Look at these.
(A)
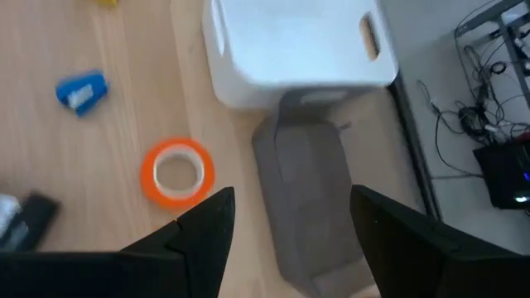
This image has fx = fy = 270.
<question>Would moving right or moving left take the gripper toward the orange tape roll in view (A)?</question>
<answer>left</answer>
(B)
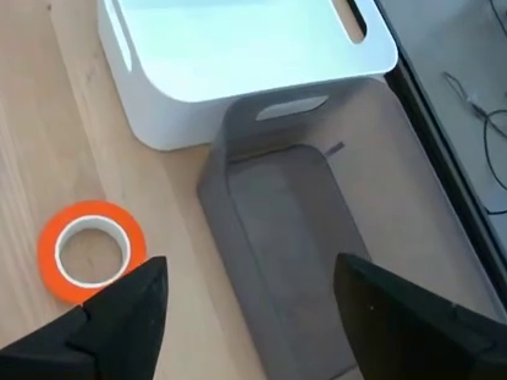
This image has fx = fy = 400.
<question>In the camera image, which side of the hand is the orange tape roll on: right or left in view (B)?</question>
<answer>left</answer>
